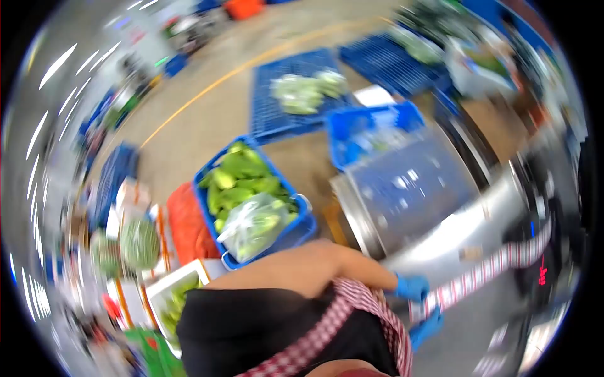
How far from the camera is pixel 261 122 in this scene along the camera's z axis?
1.741 metres

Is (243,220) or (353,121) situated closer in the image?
(243,220)

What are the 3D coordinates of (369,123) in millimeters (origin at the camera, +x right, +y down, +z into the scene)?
(562, -500, 1404)

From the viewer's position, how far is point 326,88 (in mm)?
1513

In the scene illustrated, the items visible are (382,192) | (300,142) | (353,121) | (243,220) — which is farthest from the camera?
(300,142)

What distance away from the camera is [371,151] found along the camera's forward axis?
1.268m

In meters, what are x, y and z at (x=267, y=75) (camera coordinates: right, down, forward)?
(-0.352, -1.264, 1.915)

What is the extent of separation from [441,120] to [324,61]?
132.6 centimetres

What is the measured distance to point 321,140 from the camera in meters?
1.576

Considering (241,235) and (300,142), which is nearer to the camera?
(241,235)

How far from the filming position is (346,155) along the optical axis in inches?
57.35

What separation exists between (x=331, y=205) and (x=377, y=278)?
1.114 m

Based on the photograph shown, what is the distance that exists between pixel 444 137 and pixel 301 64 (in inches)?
66.21

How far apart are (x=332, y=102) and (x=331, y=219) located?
0.986 m

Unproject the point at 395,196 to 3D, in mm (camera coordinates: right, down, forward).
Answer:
(425, 41, 768)

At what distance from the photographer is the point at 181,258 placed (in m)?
1.219

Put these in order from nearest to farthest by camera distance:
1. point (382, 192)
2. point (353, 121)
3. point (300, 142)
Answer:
1. point (382, 192)
2. point (353, 121)
3. point (300, 142)

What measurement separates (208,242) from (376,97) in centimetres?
176.8

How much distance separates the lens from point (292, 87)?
5.043 ft

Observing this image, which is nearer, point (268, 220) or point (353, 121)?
point (268, 220)

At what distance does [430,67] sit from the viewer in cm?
131.8

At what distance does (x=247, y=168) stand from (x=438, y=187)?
96.6cm

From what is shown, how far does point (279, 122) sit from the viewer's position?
161.6cm
